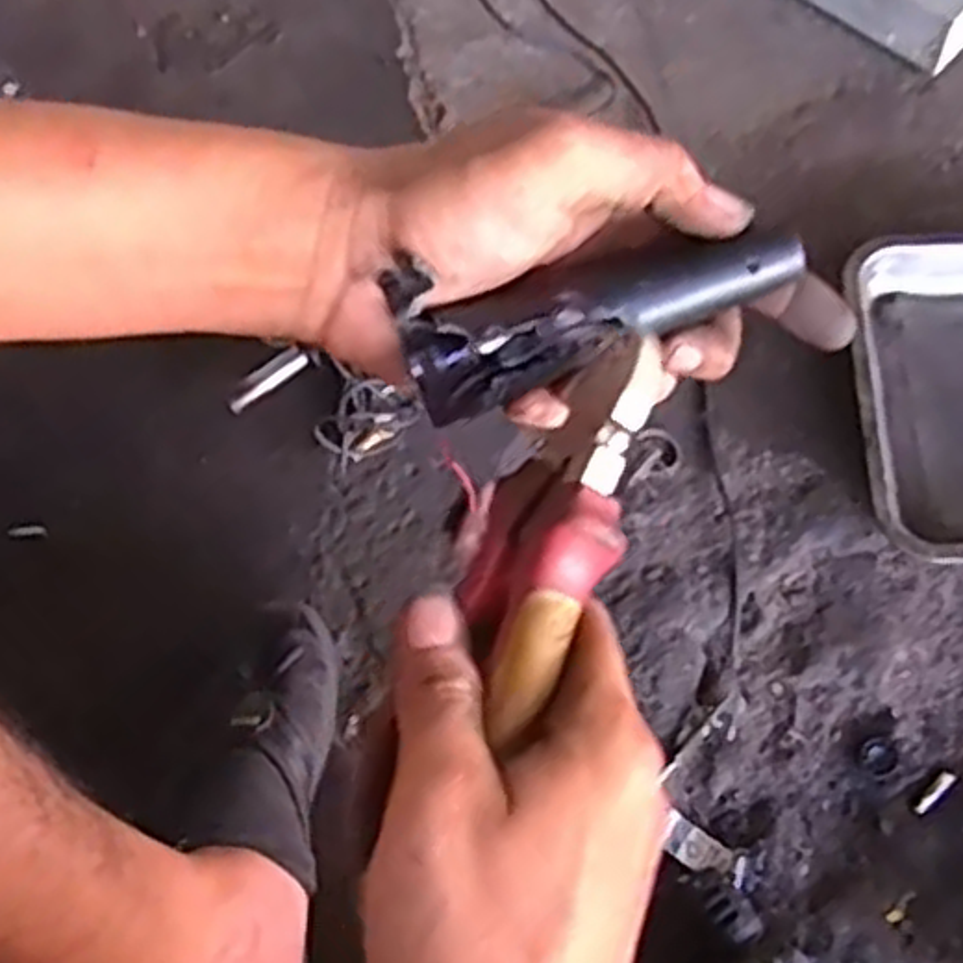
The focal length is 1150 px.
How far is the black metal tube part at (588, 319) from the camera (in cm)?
35.7
